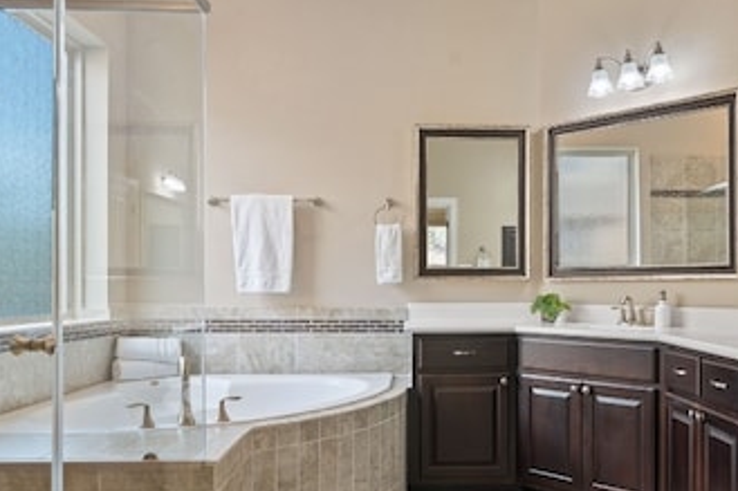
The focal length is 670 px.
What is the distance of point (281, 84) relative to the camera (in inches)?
151

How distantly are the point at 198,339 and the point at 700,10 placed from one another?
2671 mm

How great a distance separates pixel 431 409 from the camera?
10.5 feet

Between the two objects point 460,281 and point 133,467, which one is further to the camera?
point 460,281

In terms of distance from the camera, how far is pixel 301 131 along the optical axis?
3797mm

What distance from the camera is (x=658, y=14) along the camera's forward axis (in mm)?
3233

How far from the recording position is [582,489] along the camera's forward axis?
2.87 metres

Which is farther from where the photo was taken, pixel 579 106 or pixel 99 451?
pixel 579 106

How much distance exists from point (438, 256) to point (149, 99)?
1.64 m

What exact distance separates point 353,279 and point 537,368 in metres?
1.14

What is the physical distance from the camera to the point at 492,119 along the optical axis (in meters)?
3.70

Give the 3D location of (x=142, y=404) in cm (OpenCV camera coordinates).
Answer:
(-69, 50, 215)

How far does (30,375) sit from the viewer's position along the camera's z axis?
1845mm

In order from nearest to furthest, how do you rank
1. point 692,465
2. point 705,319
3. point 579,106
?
1. point 692,465
2. point 705,319
3. point 579,106

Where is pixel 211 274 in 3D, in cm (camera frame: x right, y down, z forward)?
(-83, 17, 376)

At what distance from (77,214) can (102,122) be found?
478 mm

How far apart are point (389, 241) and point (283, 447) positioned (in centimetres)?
145

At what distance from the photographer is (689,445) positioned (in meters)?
2.36

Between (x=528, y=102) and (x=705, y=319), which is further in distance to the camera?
(x=528, y=102)

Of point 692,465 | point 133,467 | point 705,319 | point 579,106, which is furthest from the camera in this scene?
point 579,106

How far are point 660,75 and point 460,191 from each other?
1164 millimetres

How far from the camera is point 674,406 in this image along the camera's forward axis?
2498 mm

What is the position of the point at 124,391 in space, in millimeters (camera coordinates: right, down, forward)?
(-748, 460, 2160)
